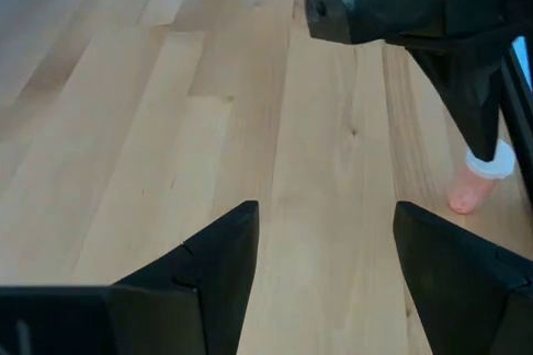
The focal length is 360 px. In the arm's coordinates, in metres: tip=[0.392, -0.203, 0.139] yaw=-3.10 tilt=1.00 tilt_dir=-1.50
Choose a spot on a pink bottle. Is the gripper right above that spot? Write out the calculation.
Pink bottle: at (479, 174)
Going straight down, the gripper lands at: (322, 326)
Offset right in the image ≈ 0.096 m
Offset up in the image ≈ 0.068 m
Image right, in the arm's axes = (cos(yaw), sin(yaw)) = (cos(-3.10), sin(-3.10)) = (-0.999, -0.042)
Image up, in the arm's axes = (-sin(yaw), cos(yaw)) = (0.042, -0.999)
Move = offset right × image right + offset up × image up = 0.096 × (-0.999, -0.042) + 0.068 × (0.042, -0.999) = (-0.093, -0.072) m
New position = tip + move = (0.392, -0.203) + (-0.093, -0.072) = (0.299, -0.275) m
Distance to move = √((-0.093)² + (-0.072)²) = 0.118 m
Lined up (within 0.02 m)? 0.118 ≥ 0.02, so no
